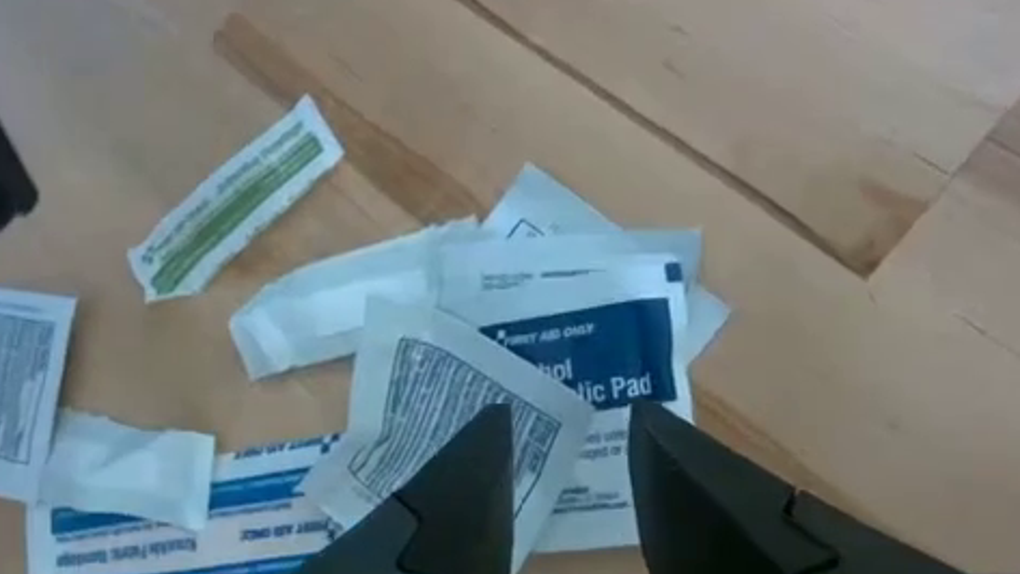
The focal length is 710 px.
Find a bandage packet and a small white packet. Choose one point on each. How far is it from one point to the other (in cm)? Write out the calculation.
Bandage packet: pixel (89, 549), depth ≈ 16.3 cm
Small white packet: pixel (268, 175), depth ≈ 16.3 cm
Offset across the image ≈ 9.7 cm
Depth offset = 16.3 - 16.3 = 0.0 cm
Total distance = √(offset across the image² + depth offset²) = √(9.7² + 0.0²) = 9.7 cm
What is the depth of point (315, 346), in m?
0.154
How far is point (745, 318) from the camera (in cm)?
13.0
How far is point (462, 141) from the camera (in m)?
0.151
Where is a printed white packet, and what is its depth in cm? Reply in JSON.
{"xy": [434, 372], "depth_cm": 14.5}
